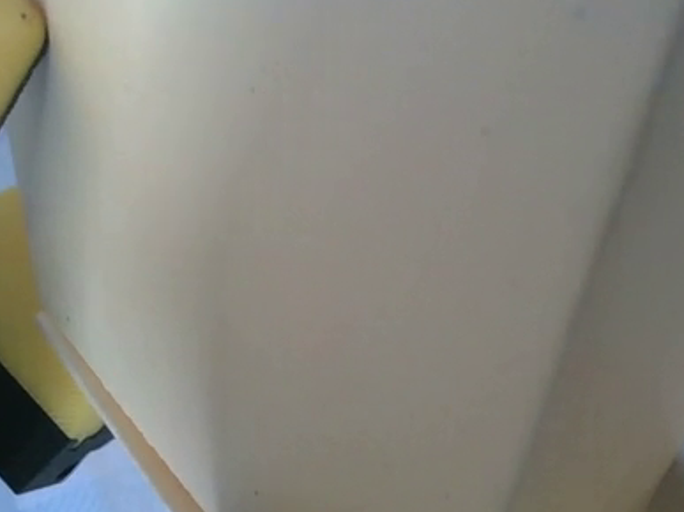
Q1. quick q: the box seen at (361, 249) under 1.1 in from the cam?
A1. No

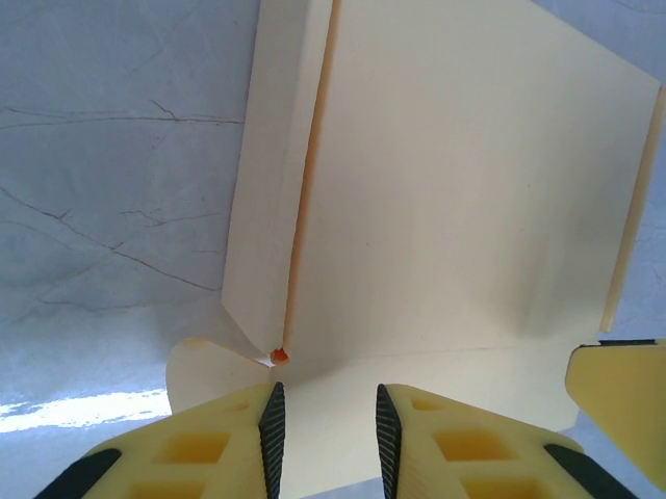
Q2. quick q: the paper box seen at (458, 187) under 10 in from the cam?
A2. Yes

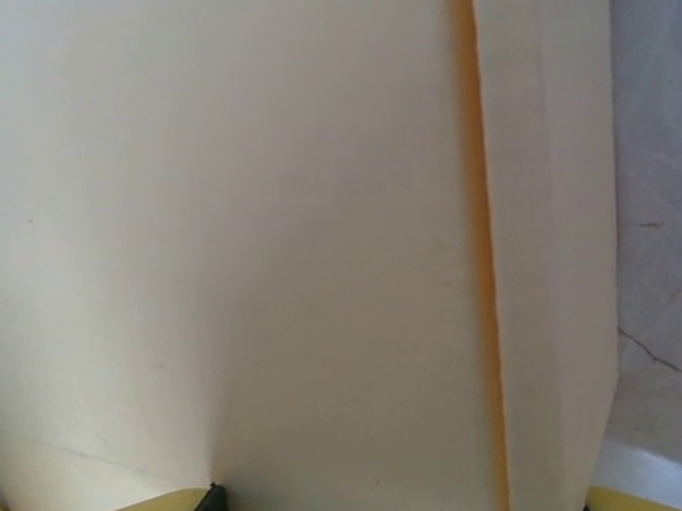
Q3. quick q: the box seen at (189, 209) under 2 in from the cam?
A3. No

